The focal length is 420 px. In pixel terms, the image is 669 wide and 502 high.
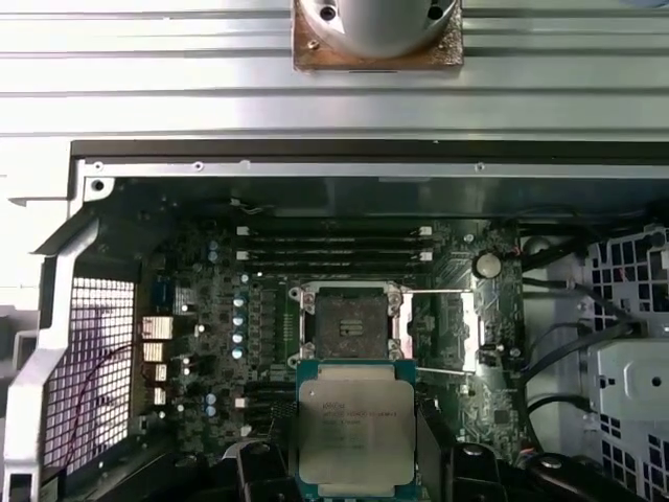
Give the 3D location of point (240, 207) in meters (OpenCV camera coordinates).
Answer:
(-0.069, -0.036, 0.315)

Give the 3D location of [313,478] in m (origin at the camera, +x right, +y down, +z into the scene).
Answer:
(-0.007, 0.082, 0.151)

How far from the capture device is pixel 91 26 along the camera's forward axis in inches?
15.52

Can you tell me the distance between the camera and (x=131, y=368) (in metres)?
0.301

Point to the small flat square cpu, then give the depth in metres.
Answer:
[353, 431], 0.152 metres

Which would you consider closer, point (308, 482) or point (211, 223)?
point (308, 482)

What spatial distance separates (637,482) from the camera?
29.6 centimetres

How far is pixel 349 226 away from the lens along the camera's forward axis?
348 millimetres

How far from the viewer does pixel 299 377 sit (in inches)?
6.10

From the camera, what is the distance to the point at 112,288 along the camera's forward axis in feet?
0.898

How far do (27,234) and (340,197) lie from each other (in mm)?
175

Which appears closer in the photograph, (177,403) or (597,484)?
(597,484)

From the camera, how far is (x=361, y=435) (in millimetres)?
151

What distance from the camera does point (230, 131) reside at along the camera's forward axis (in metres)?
0.381

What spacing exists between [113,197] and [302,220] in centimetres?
16.4

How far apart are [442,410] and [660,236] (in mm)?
199

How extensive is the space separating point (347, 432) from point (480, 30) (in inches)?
15.32

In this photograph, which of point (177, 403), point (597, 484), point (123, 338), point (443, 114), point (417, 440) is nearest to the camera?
point (597, 484)
